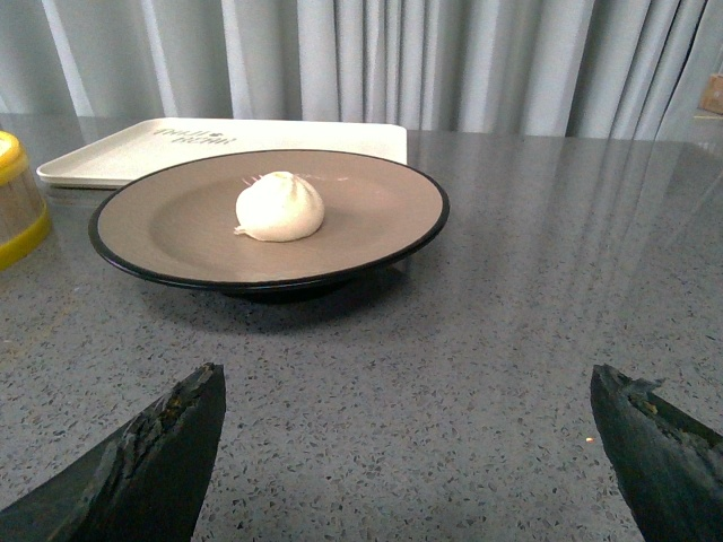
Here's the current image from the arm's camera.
distant one of the tray at (137, 153), the surface at (245, 446)	the tray at (137, 153)
distance the tray at (137, 153) to the surface at (154, 233)	33 centimeters
the bun at (279, 206) distance to camera	28 centimeters
depth to the surface at (528, 372)	23 centimeters
the surface at (154, 247) range from camera	27 centimeters
line length the surface at (292, 165) to the bun at (279, 206)	11 centimeters
the surface at (700, 521) z distance from camera	7 centimeters
